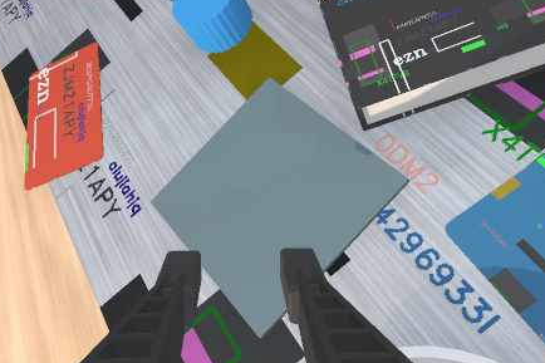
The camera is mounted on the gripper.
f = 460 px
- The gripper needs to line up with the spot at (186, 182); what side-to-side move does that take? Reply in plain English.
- Measured left/right from the fingertips, the spot at (186, 182) sits 0.025m to the left.
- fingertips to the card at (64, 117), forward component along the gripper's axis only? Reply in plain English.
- The forward distance from the fingertips along the approach axis to the card at (64, 117) is 0.142m.
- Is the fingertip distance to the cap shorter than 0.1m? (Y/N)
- N
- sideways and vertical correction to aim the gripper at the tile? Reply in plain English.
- To point right at the tile, I need to shift 0.015m to the right and 0.005m up.
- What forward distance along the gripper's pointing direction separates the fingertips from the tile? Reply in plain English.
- Along where the gripper points, the separation between its tips and the tile is 0.058m.
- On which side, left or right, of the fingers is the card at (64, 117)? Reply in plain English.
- To grasp the card at (64, 117), the jaws have to slide left.
